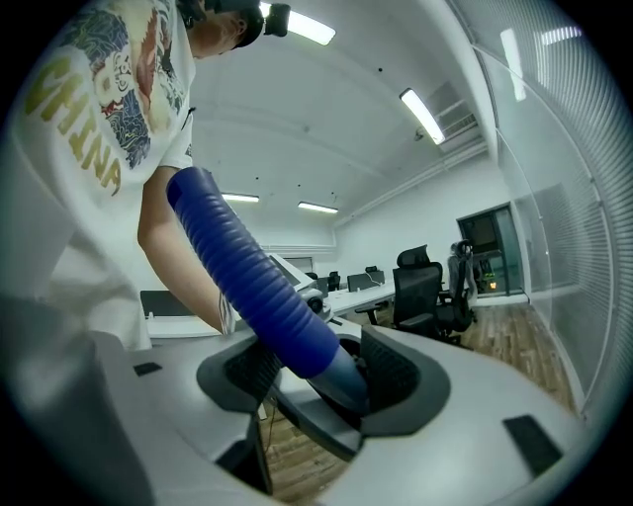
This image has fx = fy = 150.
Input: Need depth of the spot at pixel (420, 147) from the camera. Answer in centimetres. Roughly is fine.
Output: 263 centimetres from the camera.
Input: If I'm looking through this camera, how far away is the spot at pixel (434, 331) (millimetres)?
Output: About 850 millimetres.
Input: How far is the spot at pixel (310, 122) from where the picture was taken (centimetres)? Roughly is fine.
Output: Estimated at 212 centimetres.
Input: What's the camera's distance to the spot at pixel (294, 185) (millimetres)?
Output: Roughly 3833 millimetres.
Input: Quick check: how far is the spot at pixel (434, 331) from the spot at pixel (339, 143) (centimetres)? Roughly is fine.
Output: About 339 centimetres.
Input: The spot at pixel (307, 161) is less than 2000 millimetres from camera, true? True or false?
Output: false
